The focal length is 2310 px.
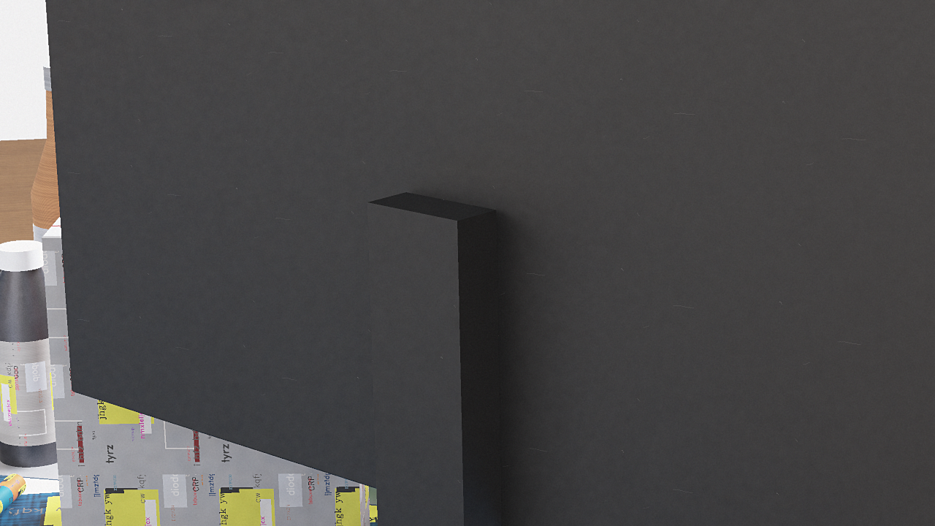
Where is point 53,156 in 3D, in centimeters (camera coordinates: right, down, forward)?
(-29.9, -7.7, 166.8)

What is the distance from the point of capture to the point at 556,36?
3.176ft

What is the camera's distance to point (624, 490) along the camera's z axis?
0.994m

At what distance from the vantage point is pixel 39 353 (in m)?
1.505

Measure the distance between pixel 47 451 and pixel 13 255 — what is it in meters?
0.134

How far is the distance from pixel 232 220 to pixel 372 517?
1.125ft

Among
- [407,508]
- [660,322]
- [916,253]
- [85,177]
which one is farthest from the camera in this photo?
[85,177]

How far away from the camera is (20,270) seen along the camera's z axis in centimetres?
149.6

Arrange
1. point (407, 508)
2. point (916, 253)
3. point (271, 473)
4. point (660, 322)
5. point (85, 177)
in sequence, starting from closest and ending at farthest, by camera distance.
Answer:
1. point (916, 253)
2. point (660, 322)
3. point (407, 508)
4. point (85, 177)
5. point (271, 473)

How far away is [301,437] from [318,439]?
1.2 cm

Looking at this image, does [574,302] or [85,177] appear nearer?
[574,302]

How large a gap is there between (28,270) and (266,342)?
409 millimetres

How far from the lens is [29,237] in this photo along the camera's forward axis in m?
5.025

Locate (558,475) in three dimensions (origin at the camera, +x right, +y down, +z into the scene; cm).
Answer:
(4.0, 9.4, 102.0)

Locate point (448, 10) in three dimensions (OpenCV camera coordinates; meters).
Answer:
(-0.008, -0.110, 1.008)

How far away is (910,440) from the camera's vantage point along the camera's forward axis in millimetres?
887

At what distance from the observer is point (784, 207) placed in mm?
906

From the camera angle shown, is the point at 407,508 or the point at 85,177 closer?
the point at 407,508

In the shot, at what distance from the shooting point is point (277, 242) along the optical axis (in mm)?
1117

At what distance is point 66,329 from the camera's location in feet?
4.254

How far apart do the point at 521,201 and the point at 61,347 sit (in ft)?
1.304

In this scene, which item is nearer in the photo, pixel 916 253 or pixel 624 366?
pixel 916 253

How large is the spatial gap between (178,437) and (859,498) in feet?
1.683
